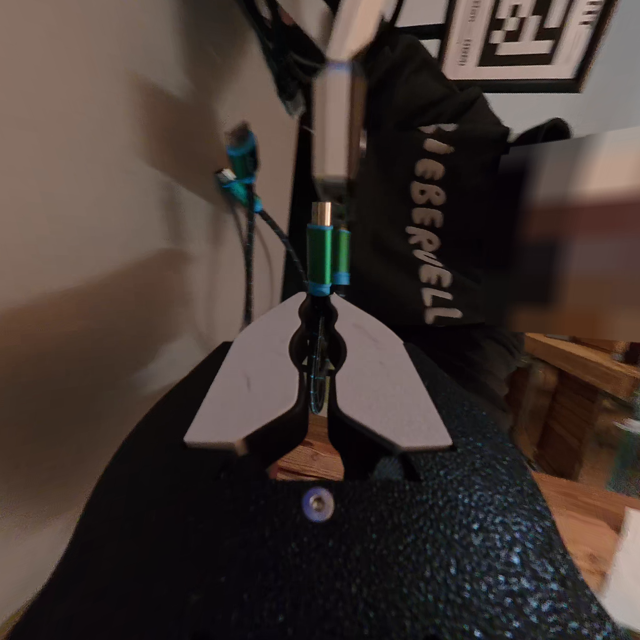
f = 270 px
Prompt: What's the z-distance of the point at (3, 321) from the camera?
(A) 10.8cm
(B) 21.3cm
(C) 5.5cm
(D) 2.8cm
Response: A

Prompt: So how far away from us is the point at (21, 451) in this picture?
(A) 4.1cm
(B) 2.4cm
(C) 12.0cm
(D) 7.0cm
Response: C

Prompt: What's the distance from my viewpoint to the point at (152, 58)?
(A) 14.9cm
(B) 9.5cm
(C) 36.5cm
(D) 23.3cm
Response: A

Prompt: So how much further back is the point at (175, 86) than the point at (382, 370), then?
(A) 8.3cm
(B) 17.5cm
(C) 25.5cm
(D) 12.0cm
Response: A

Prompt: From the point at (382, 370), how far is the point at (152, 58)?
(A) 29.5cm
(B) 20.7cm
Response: B

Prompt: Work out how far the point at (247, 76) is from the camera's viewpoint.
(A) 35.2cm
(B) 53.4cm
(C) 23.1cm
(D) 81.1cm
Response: C

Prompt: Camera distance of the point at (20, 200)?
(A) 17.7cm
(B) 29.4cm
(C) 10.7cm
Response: C

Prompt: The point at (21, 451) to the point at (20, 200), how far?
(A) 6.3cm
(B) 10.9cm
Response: B

